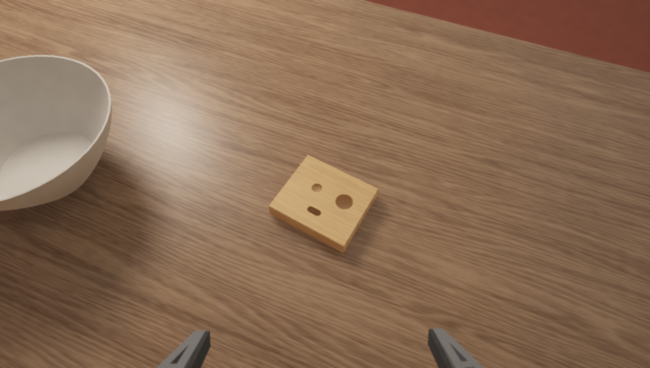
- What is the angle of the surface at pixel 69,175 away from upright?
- 21°
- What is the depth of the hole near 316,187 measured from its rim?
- 4 mm
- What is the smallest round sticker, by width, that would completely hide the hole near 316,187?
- 10 mm
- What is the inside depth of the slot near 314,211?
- 12 mm
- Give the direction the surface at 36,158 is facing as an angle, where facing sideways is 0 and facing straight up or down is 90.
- 90°
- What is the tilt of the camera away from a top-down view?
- 33°
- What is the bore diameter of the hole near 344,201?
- 16 mm
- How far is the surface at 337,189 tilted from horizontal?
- 0°
